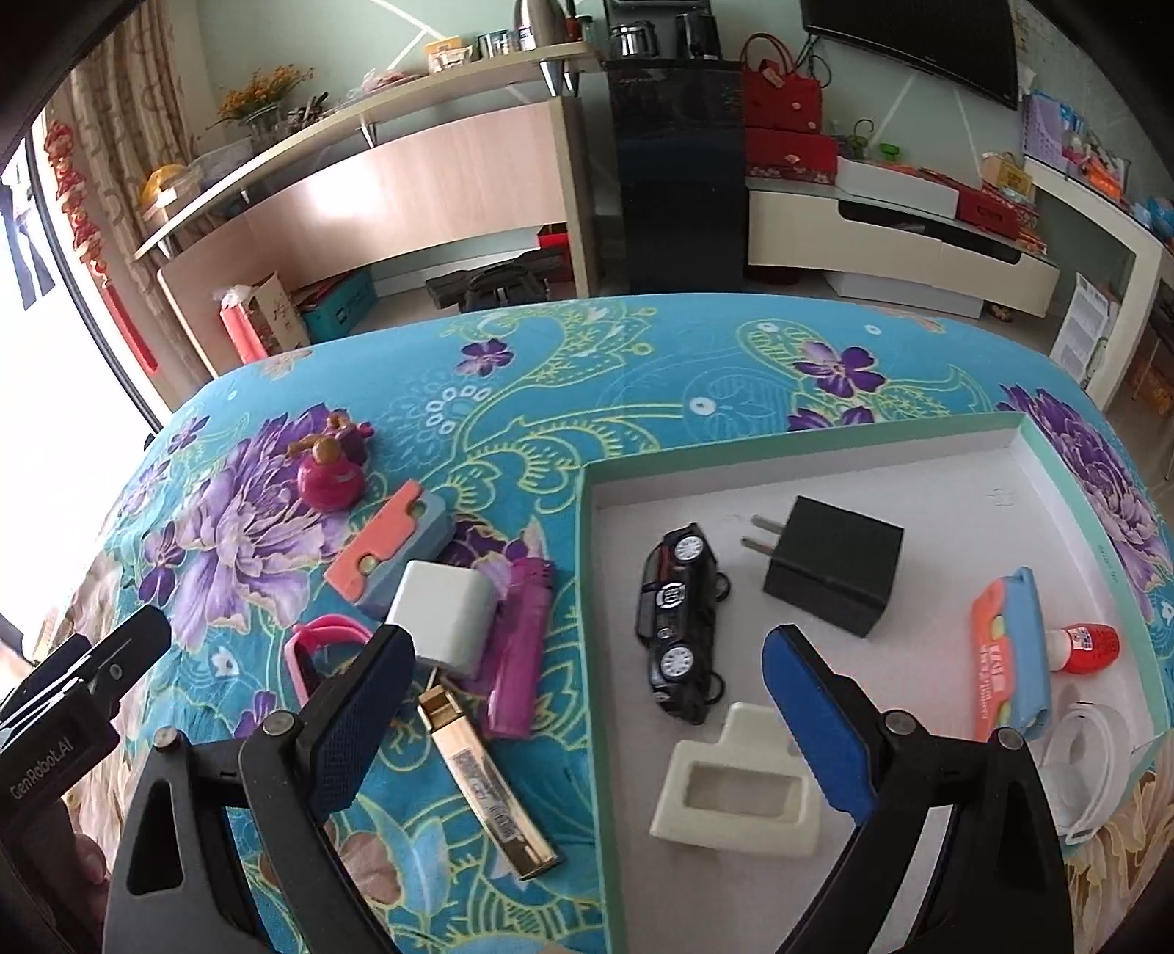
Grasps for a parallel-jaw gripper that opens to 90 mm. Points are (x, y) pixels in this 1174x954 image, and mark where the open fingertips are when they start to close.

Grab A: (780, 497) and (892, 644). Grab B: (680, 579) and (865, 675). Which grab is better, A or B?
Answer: A

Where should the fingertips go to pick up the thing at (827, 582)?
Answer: [[784, 506], [883, 637]]

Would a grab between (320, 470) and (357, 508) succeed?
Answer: Yes

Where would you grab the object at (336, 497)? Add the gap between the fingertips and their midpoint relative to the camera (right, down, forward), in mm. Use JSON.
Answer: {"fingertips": [[305, 517], [365, 459]], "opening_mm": 52, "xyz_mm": [-149, -10, 239]}

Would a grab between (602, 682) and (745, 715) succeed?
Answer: No

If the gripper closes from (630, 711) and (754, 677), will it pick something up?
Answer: No

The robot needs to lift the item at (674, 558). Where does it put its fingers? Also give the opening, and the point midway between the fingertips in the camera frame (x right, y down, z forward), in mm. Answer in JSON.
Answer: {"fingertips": [[616, 623], [734, 622]], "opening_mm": 46, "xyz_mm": [35, 46, 166]}

